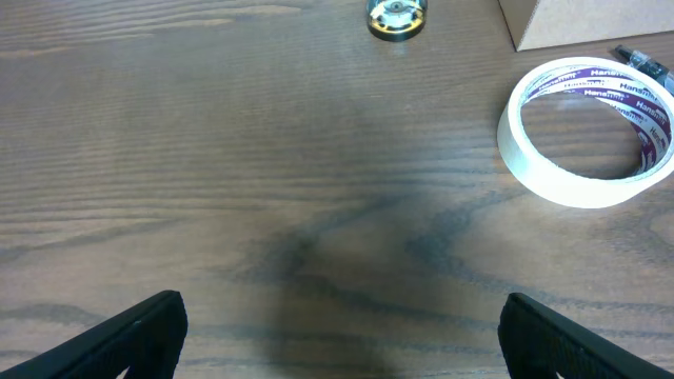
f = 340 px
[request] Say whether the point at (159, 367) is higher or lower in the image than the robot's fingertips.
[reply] lower
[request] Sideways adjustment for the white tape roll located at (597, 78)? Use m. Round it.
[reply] right: 0.16 m
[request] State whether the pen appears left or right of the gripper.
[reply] right
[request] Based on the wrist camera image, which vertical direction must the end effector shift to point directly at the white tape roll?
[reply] up
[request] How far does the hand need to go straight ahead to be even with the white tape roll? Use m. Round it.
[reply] about 0.15 m
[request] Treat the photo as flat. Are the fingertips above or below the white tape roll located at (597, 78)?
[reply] below
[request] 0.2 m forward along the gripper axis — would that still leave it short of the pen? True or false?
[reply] false
